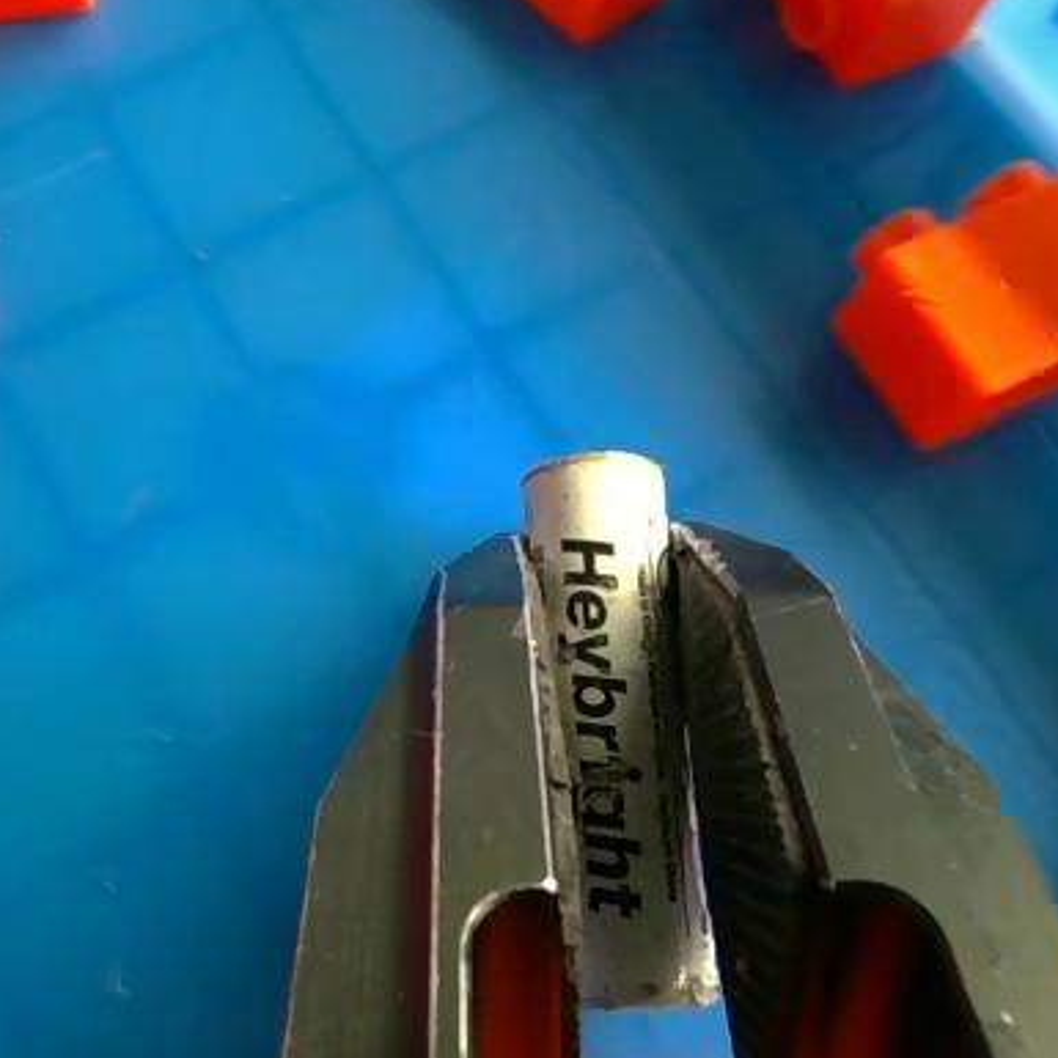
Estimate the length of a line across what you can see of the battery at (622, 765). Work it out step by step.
Physical size: about 4.6 cm
Opposite edges: (590, 453), (648, 1003)
Size in the image = sqrt((648 - 590)^2 + (1003 - 453)^2) = 553 px
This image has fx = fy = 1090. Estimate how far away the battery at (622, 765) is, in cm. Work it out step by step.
Distance from the camera = focal length * physical size / size in the image = 1090 * 4.6 / 553 = 9.1 cm
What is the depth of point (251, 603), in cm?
11.4
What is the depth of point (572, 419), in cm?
12.3
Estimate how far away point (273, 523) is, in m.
0.117
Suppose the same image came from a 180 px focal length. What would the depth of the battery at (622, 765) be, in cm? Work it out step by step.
Distance from the camera = focal length * physical size / size in the image = 180 * 4.6 / 553 = 1.5 cm
